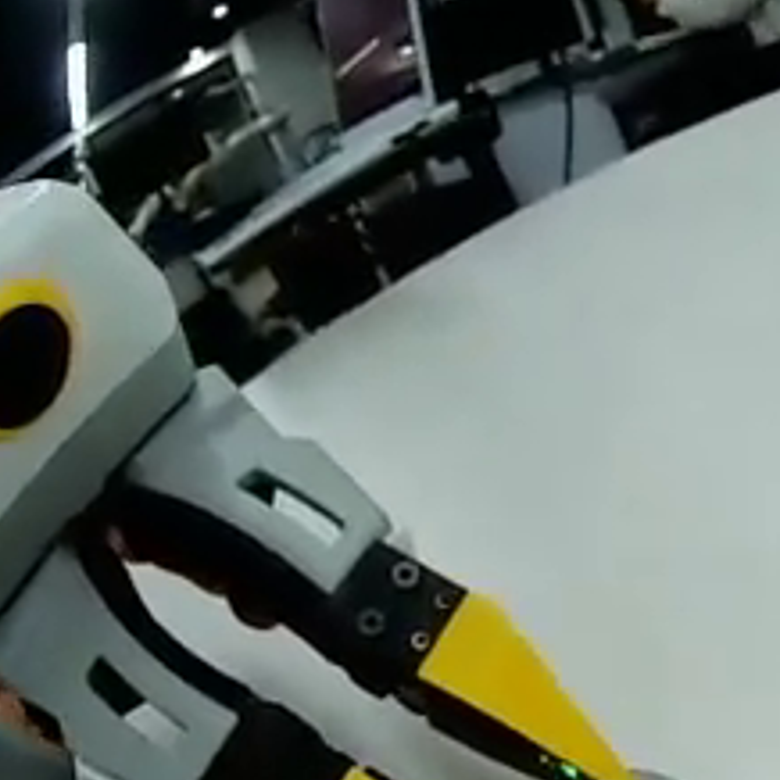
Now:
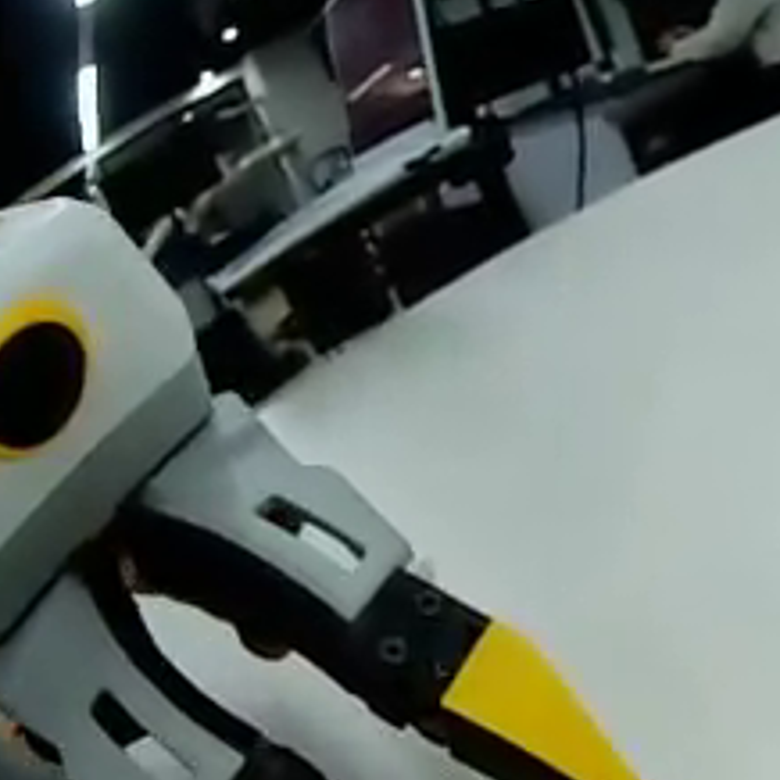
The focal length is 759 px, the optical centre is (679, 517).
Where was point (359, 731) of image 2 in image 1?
[344, 697]
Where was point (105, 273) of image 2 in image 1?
moved
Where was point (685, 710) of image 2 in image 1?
[664, 680]
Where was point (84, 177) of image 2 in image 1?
[72, 154]
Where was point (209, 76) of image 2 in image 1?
[198, 54]
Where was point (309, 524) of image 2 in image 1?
[290, 496]
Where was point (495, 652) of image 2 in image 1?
[471, 625]
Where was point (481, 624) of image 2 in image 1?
[457, 595]
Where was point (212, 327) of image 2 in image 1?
[199, 305]
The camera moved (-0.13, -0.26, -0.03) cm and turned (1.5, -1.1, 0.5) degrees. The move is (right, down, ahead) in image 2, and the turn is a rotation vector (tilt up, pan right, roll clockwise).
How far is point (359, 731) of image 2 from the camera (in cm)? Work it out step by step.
In image 1: (344, 697)
Lens distortion: too large to triangulate
Depth ≈ 21.5 cm
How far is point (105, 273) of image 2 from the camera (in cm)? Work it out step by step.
In image 1: it moved, so can't triangulate
Depth ≈ 9.9 cm
